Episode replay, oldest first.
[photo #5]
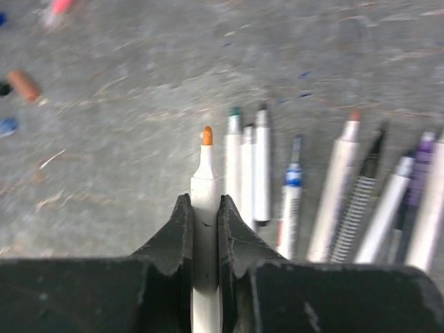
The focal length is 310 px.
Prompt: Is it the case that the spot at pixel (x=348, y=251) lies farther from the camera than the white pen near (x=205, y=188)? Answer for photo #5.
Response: yes

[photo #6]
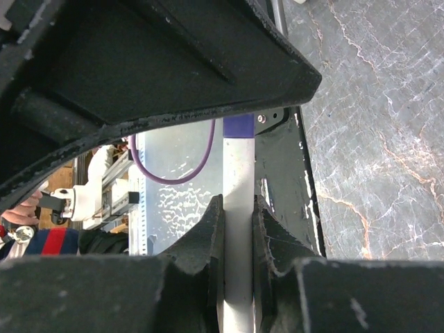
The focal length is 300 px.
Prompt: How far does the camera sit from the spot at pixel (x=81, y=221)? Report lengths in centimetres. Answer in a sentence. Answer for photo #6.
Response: As far as I can tell, the spot at pixel (x=81, y=221) is 100.5 centimetres from the camera.

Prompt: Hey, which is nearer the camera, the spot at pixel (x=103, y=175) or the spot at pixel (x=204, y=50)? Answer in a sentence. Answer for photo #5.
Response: Between the spot at pixel (x=204, y=50) and the spot at pixel (x=103, y=175), the nearer to the camera turns out to be the spot at pixel (x=204, y=50).

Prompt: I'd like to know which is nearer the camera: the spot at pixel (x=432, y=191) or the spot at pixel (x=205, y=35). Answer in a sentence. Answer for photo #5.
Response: Between the spot at pixel (x=432, y=191) and the spot at pixel (x=205, y=35), the one closer to the camera is the spot at pixel (x=432, y=191).

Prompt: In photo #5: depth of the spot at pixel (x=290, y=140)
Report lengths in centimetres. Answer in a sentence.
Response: The spot at pixel (x=290, y=140) has a depth from the camera of 21.5 centimetres.

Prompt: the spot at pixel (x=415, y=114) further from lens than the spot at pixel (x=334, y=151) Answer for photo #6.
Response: no

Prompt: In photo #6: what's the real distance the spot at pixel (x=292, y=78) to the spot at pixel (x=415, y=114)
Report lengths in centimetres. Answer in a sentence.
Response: The real-world distance between the spot at pixel (x=292, y=78) and the spot at pixel (x=415, y=114) is approximately 18.9 centimetres.

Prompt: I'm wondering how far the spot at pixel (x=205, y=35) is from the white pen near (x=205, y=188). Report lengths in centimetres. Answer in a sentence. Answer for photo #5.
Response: The white pen near (x=205, y=188) and the spot at pixel (x=205, y=35) sit about 14.8 centimetres from each other.

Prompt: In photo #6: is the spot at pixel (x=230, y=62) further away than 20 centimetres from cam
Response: no

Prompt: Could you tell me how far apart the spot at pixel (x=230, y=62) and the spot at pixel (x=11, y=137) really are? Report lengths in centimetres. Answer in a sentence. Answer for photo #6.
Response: Going straight from the spot at pixel (x=230, y=62) to the spot at pixel (x=11, y=137) covers 6.2 centimetres.

